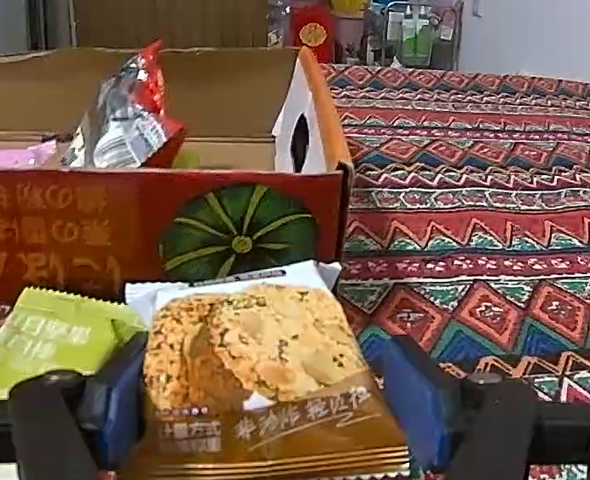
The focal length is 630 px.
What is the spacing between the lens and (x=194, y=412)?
117 mm

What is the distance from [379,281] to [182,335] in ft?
0.563

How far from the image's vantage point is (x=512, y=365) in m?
0.237

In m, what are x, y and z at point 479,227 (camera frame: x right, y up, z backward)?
(0.103, 0.006, -0.344)

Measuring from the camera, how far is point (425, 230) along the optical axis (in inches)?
13.43

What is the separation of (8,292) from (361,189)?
0.220m

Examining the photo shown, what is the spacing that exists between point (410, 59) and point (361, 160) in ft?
5.134

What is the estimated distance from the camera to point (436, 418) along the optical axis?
3.86 inches

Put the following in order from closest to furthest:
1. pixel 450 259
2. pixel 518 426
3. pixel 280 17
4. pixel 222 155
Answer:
pixel 518 426 < pixel 450 259 < pixel 222 155 < pixel 280 17

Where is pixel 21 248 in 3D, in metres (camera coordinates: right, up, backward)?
(-0.105, -0.005, -0.229)

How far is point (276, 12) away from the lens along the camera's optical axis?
180.2 centimetres

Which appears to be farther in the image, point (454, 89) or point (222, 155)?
point (454, 89)

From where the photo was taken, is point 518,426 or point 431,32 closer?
point 518,426

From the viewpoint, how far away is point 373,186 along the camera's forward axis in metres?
0.390

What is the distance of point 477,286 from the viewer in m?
0.291

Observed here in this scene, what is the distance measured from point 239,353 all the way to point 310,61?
284 mm

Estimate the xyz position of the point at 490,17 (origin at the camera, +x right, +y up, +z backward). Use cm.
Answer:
(56.1, 62.3, -166.7)

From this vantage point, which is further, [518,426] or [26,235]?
[26,235]

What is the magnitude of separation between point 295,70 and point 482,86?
11.40 inches

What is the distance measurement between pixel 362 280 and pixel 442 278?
38 mm

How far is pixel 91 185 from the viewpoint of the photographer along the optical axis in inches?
8.54

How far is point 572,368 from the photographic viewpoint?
0.236m

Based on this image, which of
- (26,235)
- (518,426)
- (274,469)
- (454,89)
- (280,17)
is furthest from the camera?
(280,17)
